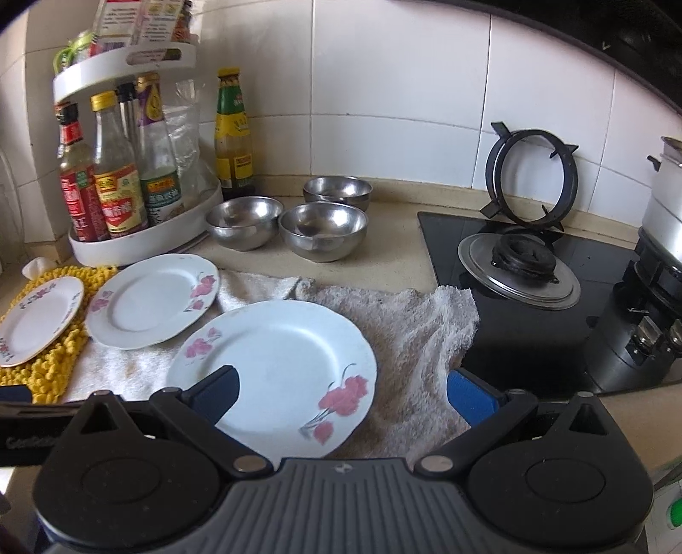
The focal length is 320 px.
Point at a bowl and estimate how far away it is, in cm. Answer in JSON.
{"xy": [320, 226], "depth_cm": 43.2}
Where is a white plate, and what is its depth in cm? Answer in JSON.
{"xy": [306, 366], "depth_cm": 25.8}
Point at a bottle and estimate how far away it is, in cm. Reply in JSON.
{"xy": [117, 181], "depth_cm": 31.8}
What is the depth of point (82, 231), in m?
0.341
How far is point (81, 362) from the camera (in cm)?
24.7
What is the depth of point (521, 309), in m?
0.337
